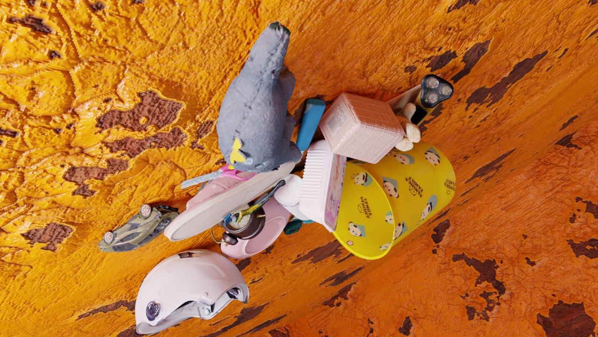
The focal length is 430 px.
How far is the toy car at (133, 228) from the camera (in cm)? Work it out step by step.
Edge pixels: (106, 252), (169, 206)
Physical size parallel to the image plane ~ 13.6 cm
Size in pixels = sqrt((169 - 106)**2 + (252 - 206)**2) = 78 px
Depth = focal length * physical size / size in pixels = 430 * 13.6 / 78 = 75.0 cm
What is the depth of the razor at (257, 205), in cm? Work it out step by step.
Edge pixels: (223, 223), (285, 183)
Physical size parallel to the image plane ~ 13.8 cm
Size in pixels = sqrt((285 - 223)**2 + (223 - 183)**2) = 74 px
Depth = focal length * physical size / size in pixels = 430 * 13.8 / 74 = 80.2 cm
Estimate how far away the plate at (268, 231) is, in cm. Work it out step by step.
Edge pixels: (230, 257), (284, 208)
Physical size parallel to the image plane ~ 16.8 cm
Size in pixels = sqrt((284 - 230)**2 + (257 - 208)**2) = 73 px
Depth = focal length * physical size / size in pixels = 430 * 16.8 / 73 = 99.0 cm
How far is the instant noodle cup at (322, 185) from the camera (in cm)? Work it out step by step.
Edge pixels: (327, 141), (313, 220)
Physical size parallel to the image plane ~ 15.6 cm
Size in pixels = sqrt((327 - 313)**2 + (220 - 141)**2) = 80 px
Depth = focal length * physical size / size in pixels = 430 * 15.6 / 80 = 83.8 cm
